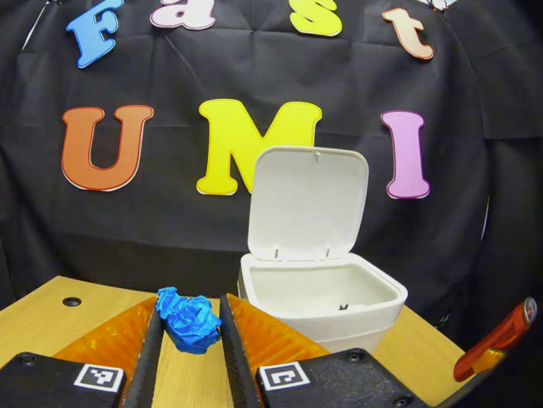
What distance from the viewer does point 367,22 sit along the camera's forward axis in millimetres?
679

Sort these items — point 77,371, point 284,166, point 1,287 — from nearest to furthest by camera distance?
point 77,371 → point 284,166 → point 1,287

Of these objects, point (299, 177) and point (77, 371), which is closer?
point (77, 371)

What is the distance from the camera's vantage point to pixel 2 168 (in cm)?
48.2

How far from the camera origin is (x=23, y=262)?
1.772 ft

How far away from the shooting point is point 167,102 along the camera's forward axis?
633 mm

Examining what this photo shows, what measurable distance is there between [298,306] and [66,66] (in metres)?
0.948

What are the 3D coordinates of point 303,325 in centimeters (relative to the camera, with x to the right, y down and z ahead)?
(3.6, 12.0, 21.3)

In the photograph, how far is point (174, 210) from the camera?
2.104 ft

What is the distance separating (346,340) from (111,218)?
0.628 m

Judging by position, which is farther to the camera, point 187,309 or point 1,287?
point 1,287

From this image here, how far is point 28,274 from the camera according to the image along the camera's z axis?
547mm

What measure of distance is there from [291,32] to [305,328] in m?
0.845

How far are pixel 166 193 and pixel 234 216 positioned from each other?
0.619 feet

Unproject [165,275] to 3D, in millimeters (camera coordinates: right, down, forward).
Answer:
(-269, 220, 642)

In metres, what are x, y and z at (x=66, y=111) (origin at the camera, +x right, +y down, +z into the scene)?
(-0.566, -0.306, 0.547)

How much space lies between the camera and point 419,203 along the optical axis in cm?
74.1

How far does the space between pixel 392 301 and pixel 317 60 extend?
73.8cm

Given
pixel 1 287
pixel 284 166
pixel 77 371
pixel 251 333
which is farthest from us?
pixel 1 287

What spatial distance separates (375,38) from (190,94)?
0.663 m

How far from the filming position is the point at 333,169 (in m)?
0.375

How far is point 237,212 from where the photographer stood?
67.5cm

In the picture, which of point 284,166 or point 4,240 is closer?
point 284,166
